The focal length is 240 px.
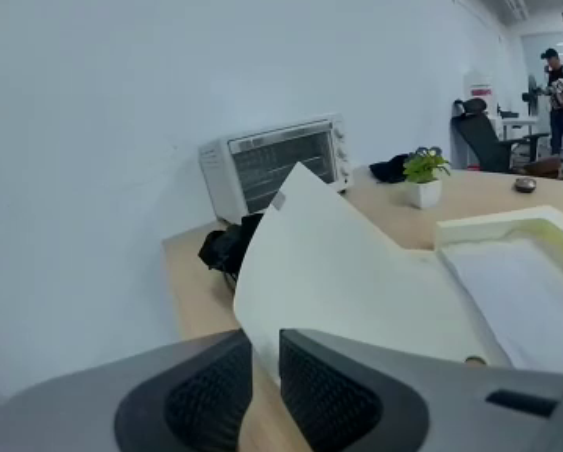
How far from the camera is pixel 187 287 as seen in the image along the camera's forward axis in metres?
0.441

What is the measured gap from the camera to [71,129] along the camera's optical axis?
518 millimetres

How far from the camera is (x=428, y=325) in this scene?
0.811 ft

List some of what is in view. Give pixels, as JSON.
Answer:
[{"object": "cover", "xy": [341, 266]}]

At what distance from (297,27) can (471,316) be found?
1.143 m

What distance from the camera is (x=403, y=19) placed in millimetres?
1200

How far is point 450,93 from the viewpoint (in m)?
1.653

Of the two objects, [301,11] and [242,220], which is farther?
[301,11]

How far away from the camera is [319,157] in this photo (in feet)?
2.316

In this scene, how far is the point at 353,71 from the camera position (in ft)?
3.421

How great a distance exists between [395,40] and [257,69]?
1.079m

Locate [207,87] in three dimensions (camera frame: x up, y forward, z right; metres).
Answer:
(0.479, 0.714, -0.249)

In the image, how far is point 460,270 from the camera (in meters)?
0.308

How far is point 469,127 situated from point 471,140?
4.96 inches

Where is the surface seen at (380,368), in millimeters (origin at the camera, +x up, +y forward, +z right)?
(-48, 71, 34)

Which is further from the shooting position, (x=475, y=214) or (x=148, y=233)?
(x=148, y=233)

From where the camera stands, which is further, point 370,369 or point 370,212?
point 370,212

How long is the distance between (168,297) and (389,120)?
4.759ft
